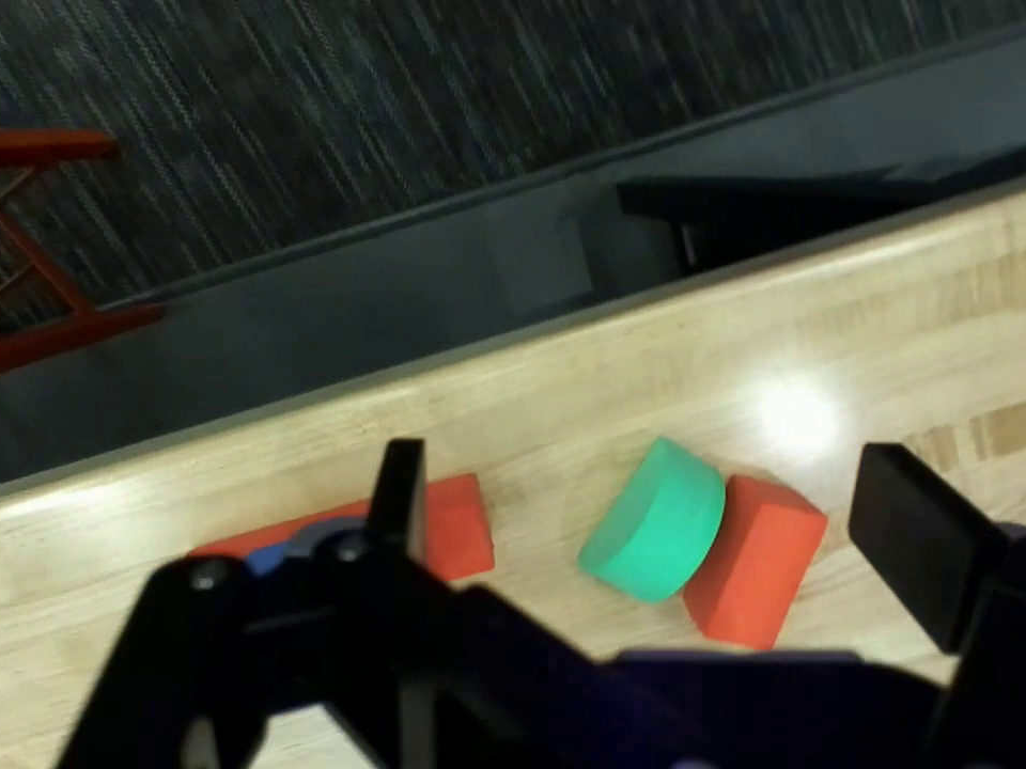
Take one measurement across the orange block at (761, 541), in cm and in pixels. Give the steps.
Actual size ≈ 8.2 cm
Opposite edges: (721, 640), (784, 487)
Size in pixels = √((784 − 721)² + (640 − 487)²) = 165 px
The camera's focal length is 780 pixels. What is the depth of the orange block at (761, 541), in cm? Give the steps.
Depth = focal length × actual size ÷ size in pixels = 780 × 8.2 ÷ 165 = 38.8 cm
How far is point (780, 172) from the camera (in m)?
1.364
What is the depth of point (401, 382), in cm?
39.7
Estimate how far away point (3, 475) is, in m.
1.434
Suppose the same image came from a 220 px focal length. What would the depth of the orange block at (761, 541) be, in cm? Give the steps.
Depth = focal length × actual size ÷ size in pixels = 220 × 8.2 ÷ 165 = 10.9 cm
